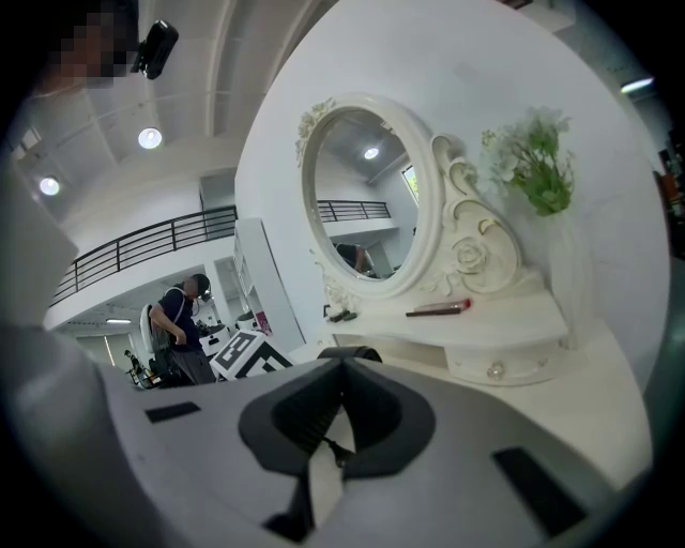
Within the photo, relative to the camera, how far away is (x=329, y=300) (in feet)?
2.267

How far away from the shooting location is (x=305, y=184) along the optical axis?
609mm

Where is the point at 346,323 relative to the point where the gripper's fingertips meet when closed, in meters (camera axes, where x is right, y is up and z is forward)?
(0.014, -0.114, 0.433)

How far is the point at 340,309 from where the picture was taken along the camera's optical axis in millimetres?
653

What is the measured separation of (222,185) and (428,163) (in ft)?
16.285

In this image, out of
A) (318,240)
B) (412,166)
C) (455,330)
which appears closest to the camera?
(455,330)

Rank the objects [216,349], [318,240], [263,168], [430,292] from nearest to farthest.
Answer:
[430,292]
[318,240]
[263,168]
[216,349]

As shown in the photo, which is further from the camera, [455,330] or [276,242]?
[276,242]

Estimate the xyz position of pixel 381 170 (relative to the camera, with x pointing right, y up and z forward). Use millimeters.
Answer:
(101, 283, 389)

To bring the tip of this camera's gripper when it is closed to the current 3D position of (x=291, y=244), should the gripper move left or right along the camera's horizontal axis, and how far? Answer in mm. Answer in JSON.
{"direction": "left", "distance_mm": 340}

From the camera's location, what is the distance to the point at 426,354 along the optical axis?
325mm

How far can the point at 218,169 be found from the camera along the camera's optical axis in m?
3.063

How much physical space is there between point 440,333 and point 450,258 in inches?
5.86

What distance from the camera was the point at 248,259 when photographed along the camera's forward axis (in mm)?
1351

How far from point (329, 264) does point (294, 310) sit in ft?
3.210

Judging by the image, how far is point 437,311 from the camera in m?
0.308

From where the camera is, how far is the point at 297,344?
142.2cm

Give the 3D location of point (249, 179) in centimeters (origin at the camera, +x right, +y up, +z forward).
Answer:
(-111.3, 113.3, 159.5)

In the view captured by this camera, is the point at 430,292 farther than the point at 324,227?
No

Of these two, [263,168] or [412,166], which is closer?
[412,166]

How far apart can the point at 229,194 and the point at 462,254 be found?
15.945 feet

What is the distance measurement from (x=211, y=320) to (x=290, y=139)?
3239mm

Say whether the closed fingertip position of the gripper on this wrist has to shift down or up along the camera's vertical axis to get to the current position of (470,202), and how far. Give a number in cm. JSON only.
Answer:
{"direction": "up", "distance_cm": 18.0}

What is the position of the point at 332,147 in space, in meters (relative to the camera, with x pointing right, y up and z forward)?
(-0.042, 0.458, 0.491)

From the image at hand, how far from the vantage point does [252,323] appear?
2.292 metres

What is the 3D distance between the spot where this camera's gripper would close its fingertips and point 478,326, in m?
0.235

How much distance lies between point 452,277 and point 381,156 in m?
0.352
